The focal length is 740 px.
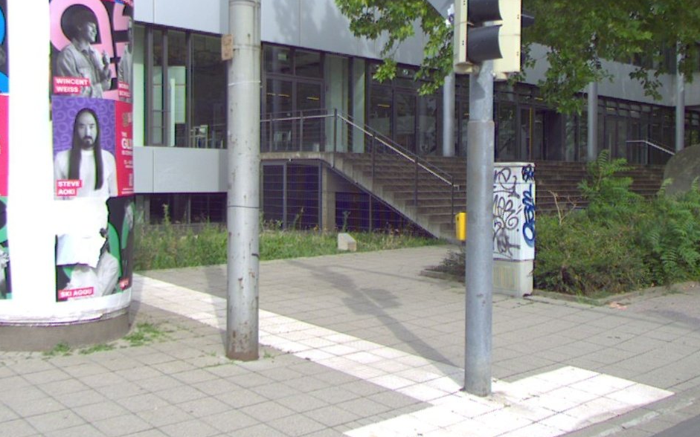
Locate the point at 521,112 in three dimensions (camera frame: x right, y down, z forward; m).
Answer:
(7.02, -4.21, 30.87)

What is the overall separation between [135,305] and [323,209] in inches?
429

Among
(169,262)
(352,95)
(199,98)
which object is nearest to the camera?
(169,262)

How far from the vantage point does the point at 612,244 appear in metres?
10.1

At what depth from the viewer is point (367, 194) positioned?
63.1ft

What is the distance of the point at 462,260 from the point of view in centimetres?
1053

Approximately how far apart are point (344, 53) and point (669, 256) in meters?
15.8

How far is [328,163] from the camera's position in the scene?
1840 cm

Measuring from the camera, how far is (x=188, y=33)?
23.2 metres

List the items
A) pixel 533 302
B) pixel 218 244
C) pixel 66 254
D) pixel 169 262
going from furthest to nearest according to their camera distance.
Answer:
pixel 218 244
pixel 169 262
pixel 533 302
pixel 66 254

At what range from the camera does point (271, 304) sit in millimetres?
8184

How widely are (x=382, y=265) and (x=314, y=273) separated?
4.66 ft

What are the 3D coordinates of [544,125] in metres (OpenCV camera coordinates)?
(8.70, -4.07, 33.81)

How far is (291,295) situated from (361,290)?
0.97 metres

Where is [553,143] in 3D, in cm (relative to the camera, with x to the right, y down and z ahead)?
(908, -323, 3370)

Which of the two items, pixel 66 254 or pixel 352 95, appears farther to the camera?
pixel 352 95

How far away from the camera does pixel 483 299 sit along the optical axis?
353 inches

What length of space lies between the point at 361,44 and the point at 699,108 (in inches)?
1067

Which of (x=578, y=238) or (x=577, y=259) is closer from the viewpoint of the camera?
(x=577, y=259)

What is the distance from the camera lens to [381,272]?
10708 mm

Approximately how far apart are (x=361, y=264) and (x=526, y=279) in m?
2.91

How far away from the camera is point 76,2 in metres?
5.99

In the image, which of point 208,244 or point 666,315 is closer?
point 666,315
